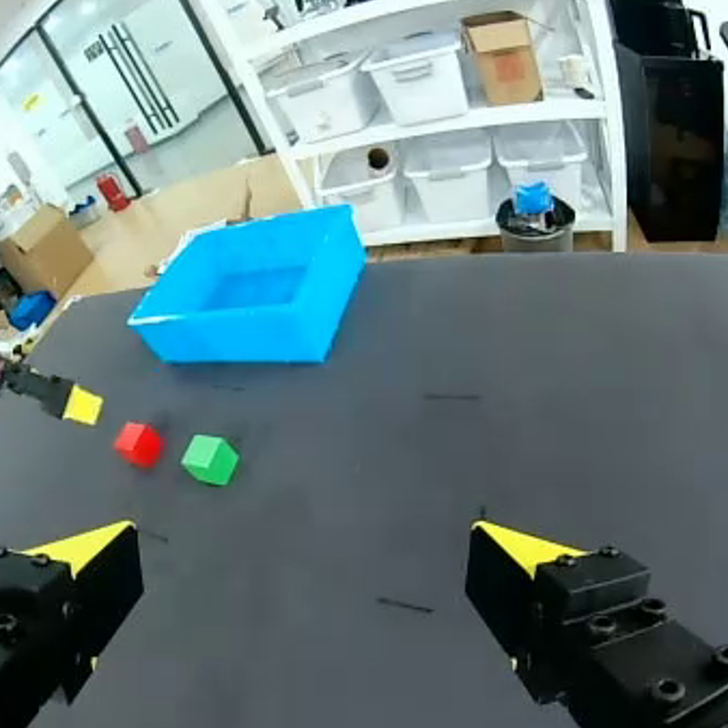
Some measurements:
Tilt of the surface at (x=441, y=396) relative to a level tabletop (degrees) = 0
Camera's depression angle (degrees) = 44
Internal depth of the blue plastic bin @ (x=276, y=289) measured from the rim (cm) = 6.9
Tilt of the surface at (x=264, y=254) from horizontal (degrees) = 83
